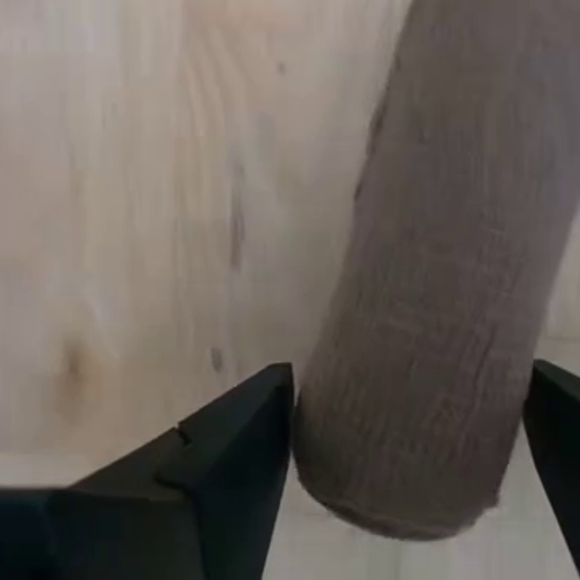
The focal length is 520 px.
Should the gripper go up or down in the onboard camera view so it's aimed squarely at the brown roll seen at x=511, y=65? Reply in plain English.
=> Up, toward the brown roll.
What left-right shift would put the TCP in line with the brown roll in inches? Reply in plain English.
=> Roughly 0.6 in right.
What's the range from the camera to the brown roll in inches? Reply in plain English.
=> Depth: 3.4 in.
